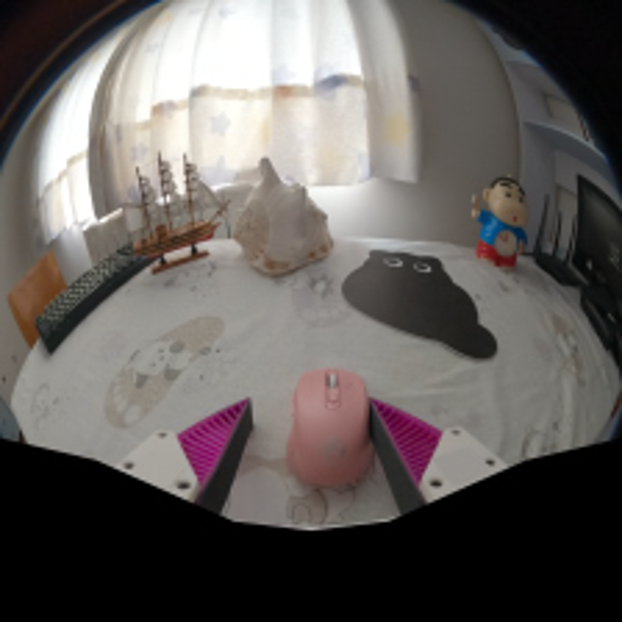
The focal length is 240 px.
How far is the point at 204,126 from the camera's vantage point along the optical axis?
0.48 m

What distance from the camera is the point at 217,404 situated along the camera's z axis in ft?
0.67

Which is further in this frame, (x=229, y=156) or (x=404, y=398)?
(x=229, y=156)

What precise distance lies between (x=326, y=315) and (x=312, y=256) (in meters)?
0.15

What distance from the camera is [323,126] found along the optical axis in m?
0.48

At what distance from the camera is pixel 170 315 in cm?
31.3

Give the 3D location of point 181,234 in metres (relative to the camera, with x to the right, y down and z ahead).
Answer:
(-0.255, -0.149, 0.414)

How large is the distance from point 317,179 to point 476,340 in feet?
1.78

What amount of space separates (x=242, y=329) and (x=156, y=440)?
21.3 centimetres

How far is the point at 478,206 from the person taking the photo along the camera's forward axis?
0.43 m

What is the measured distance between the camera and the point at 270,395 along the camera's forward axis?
216 millimetres

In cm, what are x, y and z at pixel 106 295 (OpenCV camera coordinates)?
(-40.0, -2.8, 34.4)

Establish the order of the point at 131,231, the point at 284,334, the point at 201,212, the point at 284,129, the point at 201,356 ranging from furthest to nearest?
the point at 284,129 → the point at 201,212 → the point at 131,231 → the point at 284,334 → the point at 201,356

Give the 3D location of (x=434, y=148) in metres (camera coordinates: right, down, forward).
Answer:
(0.389, -0.510, 0.562)

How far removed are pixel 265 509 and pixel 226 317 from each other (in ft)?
0.79

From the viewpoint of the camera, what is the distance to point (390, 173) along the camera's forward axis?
0.61m

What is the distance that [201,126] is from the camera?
48.1cm

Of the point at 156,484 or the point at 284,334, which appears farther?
the point at 284,334

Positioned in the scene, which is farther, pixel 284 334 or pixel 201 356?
pixel 284 334

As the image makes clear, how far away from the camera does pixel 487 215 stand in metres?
0.42

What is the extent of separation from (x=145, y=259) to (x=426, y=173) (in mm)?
819

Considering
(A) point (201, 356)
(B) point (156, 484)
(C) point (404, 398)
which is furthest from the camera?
(A) point (201, 356)

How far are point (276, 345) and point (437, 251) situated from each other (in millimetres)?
429
